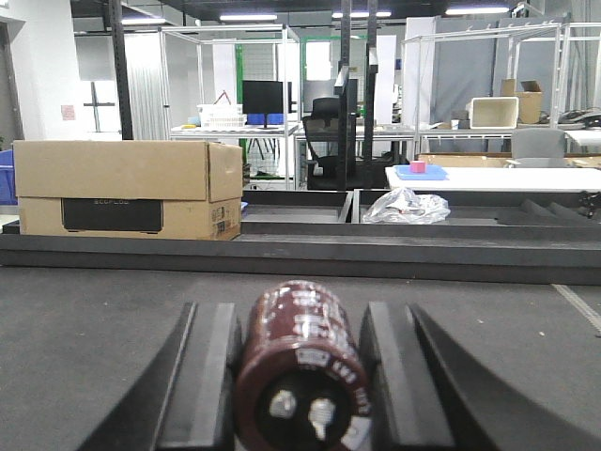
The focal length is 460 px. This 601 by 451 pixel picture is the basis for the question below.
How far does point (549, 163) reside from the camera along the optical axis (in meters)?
2.955

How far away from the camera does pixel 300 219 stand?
1.654 m

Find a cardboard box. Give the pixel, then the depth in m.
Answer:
[128,188], 1.033 m

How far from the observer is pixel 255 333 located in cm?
10.6

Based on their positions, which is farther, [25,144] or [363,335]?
[25,144]

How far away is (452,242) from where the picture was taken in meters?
1.112

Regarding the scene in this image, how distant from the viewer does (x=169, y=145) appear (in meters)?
0.997

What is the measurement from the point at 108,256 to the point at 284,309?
1.036m

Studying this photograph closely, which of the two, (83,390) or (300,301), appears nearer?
(300,301)

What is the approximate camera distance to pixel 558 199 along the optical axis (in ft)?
5.771

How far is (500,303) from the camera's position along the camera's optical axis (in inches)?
33.87

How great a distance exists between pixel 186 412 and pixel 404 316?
5.2cm

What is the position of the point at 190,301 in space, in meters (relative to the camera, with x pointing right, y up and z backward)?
(-0.207, -0.170, -0.898)

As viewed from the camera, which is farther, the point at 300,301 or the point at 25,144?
the point at 25,144

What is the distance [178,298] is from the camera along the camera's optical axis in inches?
35.69

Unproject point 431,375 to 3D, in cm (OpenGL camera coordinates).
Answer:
(2.4, -3.1, -8.9)

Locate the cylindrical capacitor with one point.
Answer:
(300,342)

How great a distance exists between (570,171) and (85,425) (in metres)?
2.308

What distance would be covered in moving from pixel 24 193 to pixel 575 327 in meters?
1.119
